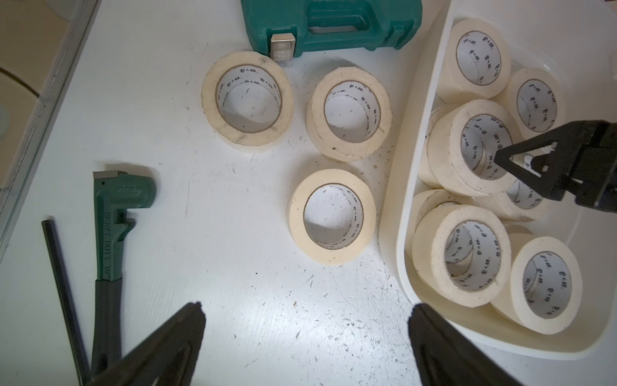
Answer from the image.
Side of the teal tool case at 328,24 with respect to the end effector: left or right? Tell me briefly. Should be right.
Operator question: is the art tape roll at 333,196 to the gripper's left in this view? no
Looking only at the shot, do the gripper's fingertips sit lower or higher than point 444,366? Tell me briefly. In the shot, the gripper's fingertips appear higher than point 444,366.
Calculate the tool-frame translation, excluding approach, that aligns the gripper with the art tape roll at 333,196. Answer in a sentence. The gripper should go 3.8 cm to the right and 5.9 cm down.
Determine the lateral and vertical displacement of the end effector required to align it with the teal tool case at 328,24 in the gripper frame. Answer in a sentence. It's 3.2 cm to the right and 15.0 cm up in the gripper's frame.
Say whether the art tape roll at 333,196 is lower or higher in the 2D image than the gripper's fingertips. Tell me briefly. The art tape roll at 333,196 is higher in the 2D image.
